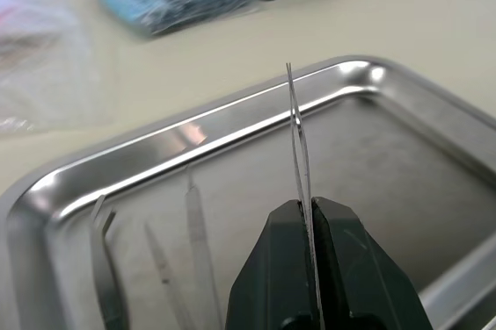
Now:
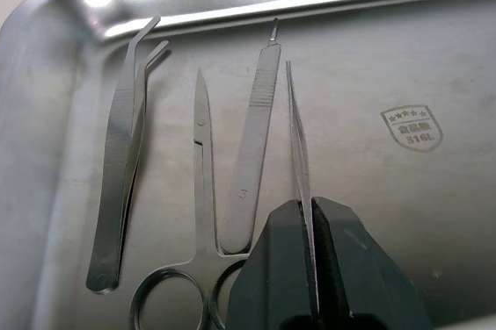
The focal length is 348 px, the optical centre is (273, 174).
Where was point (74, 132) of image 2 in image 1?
[64, 284]
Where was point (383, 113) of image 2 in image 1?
hidden
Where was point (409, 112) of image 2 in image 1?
hidden
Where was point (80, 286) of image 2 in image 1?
out of view
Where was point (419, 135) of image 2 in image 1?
hidden
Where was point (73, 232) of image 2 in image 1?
out of view
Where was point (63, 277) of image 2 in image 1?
out of view
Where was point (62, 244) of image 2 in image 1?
out of view
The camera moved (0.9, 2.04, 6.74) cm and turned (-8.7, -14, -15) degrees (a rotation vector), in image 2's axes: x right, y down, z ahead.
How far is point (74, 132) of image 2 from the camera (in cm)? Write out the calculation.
Same point in image 1: (64, 284)
Lens distortion: small
With the camera's turn undone = (64, 284) rotated by (8.7, 14, 15) degrees = (158, 180)
Parallax in x = 158 − 74 = 84 px
Pixels from centre = 158 − 273 = -115 px
Depth = (focal length × move right − pixels from centre × move ahead) / parallax = (348 × 0.9 − (-115) × 6.74) / 84 = (313.2 − (-775.1)) / 84 = 1088.3 / 84 = 13.0 cm
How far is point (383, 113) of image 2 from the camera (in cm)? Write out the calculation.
Same point in image 1: hidden, so can't triangulate
Depth by eye ≈ 13.2 cm
